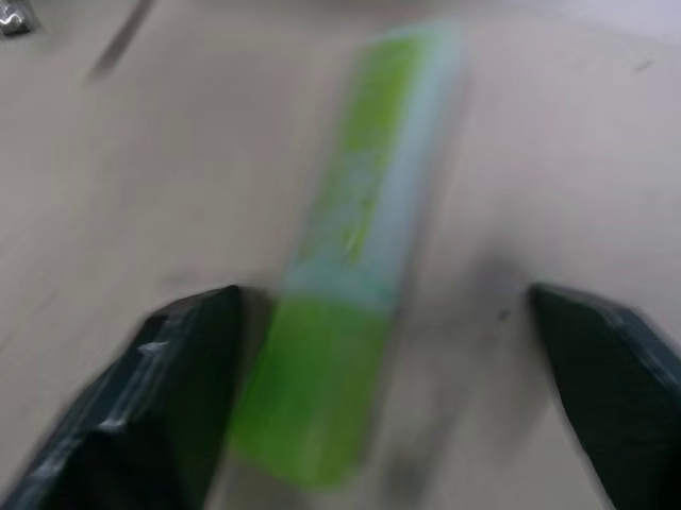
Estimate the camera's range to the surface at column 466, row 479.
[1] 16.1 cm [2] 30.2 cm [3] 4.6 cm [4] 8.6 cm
4

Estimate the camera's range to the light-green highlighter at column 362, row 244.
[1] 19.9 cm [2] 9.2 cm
2

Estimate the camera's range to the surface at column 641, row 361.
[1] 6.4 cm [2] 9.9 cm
1

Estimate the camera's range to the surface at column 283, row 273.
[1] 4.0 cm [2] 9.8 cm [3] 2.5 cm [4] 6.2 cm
2

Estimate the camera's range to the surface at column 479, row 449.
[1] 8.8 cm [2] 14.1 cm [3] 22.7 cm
1

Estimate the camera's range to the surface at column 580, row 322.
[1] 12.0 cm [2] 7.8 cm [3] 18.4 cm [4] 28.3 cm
2

